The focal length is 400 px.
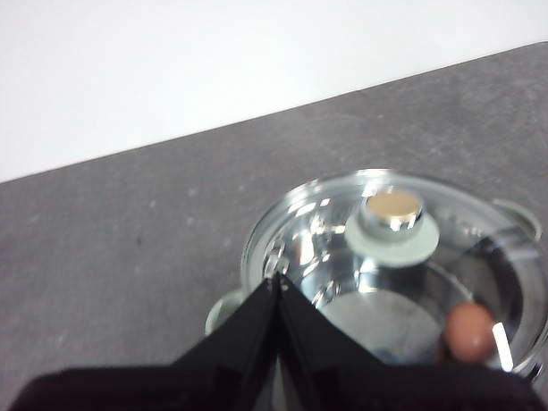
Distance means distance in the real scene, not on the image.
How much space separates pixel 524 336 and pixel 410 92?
0.645 meters

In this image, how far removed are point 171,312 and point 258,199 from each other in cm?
22.1

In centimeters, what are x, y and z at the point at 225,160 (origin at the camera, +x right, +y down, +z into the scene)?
(-8.7, -8.1, 72.9)

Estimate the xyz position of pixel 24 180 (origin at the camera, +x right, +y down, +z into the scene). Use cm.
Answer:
(-45.8, -4.7, 75.3)

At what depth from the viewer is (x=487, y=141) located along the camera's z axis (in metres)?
0.677

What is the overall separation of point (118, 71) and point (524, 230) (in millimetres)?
654

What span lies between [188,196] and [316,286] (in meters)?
0.314

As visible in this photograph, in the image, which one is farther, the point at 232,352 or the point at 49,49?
the point at 49,49

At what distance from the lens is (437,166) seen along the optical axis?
0.641m

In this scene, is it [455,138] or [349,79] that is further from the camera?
[349,79]

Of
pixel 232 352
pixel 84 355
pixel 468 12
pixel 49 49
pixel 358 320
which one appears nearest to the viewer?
pixel 232 352

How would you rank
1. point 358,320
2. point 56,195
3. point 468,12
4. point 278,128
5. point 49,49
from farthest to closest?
point 468,12 > point 278,128 > point 56,195 > point 49,49 > point 358,320

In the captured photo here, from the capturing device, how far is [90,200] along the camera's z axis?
682mm

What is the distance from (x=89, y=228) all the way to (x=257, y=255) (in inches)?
14.70

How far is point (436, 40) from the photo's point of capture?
0.883 m

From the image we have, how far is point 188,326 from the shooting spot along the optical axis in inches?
18.50

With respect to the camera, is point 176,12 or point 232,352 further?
point 176,12

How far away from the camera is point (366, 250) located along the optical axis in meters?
0.300

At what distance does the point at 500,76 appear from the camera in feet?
2.811

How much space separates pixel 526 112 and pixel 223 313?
68.8 cm

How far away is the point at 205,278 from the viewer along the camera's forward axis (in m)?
0.522

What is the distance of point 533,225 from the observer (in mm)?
361

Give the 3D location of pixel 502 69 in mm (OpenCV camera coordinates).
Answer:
(497, -297, 884)
